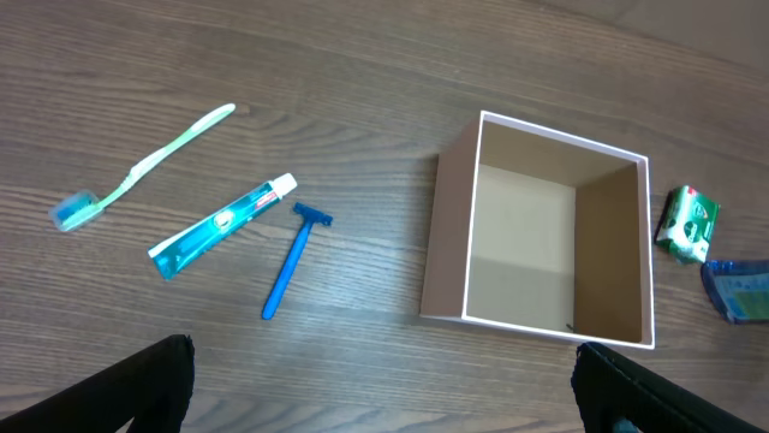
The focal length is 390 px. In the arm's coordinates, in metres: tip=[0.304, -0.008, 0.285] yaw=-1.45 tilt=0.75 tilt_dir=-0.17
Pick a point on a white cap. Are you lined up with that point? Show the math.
White cap: pixel (284, 184)
Spot straight below the gripper: (305, 327)
Offset right in the image: about -0.029 m
Offset up in the image: about 0.134 m
Image right, in the arm's axes = (cos(yaw), sin(yaw)) = (cos(-1.45), sin(-1.45)) = (0.121, -0.993)
Image up, in the arm's axes = (-sin(yaw), cos(yaw)) = (0.993, 0.121)
Move = offset right * image right + offset up * image up = -0.029 * (0.121, -0.993) + 0.134 * (0.993, 0.121) = (0.130, 0.045) m
Goal = tip + move = (0.304, -0.008) + (0.130, 0.045) = (0.434, 0.037) m
Distance to move = sqrt(0.130^2 + 0.045^2) = 0.138 m
Lined up (within 0.02 m)? 0.138 >= 0.02, so no
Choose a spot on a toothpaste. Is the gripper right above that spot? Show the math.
Toothpaste: pixel (174, 253)
Spot straight below the gripper: (305, 327)
Offset right in the image: about -0.120 m
Offset up in the image: about 0.065 m
Image right, in the arm's axes = (cos(yaw), sin(yaw)) = (cos(-1.45), sin(-1.45)) = (0.121, -0.993)
Image up, in the arm's axes = (-sin(yaw), cos(yaw)) = (0.993, 0.121)
Move = offset right * image right + offset up * image up = -0.120 * (0.121, -0.993) + 0.065 * (0.993, 0.121) = (0.050, 0.127) m
Goal = tip + move = (0.304, -0.008) + (0.050, 0.127) = (0.354, 0.119) m
Distance to move = sqrt(0.050^2 + 0.127^2) = 0.136 m
Lined up (within 0.02 m)? 0.136 >= 0.02, so no
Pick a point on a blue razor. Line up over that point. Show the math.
Blue razor: pixel (314, 215)
Spot straight below the gripper: (305, 327)
Offset right in the image: about 0.002 m
Offset up in the image: about 0.108 m
Image right, in the arm's axes = (cos(yaw), sin(yaw)) = (cos(-1.45), sin(-1.45)) = (0.121, -0.993)
Image up, in the arm's axes = (-sin(yaw), cos(yaw)) = (0.993, 0.121)
Move = offset right * image right + offset up * image up = 0.002 * (0.121, -0.993) + 0.108 * (0.993, 0.121) = (0.107, 0.011) m
Goal = tip + move = (0.304, -0.008) + (0.107, 0.011) = (0.411, 0.003) m
Distance to move = sqrt(0.107^2 + 0.011^2) = 0.108 m
Lined up before moving (within 0.02 m)? 0.108 >= 0.02, so no
